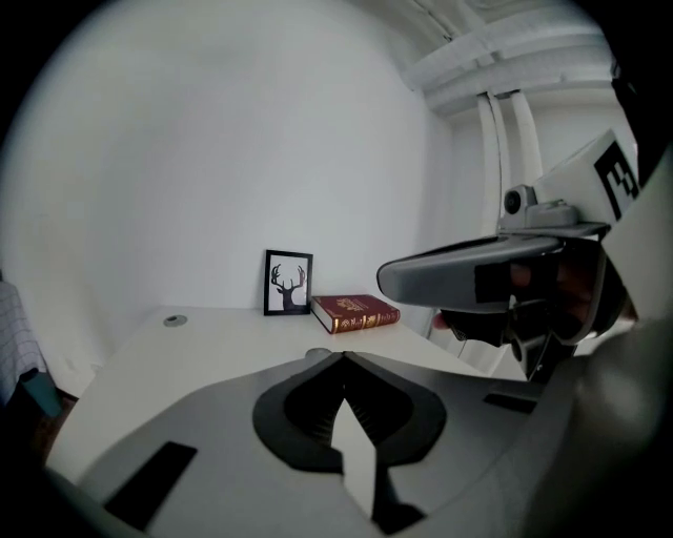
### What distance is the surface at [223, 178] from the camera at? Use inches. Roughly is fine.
The depth is 14 in.

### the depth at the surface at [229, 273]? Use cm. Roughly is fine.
Around 43 cm.

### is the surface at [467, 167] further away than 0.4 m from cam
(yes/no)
yes

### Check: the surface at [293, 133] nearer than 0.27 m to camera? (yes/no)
no

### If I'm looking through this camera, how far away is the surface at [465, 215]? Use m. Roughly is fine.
It's roughly 0.77 m from the lens.

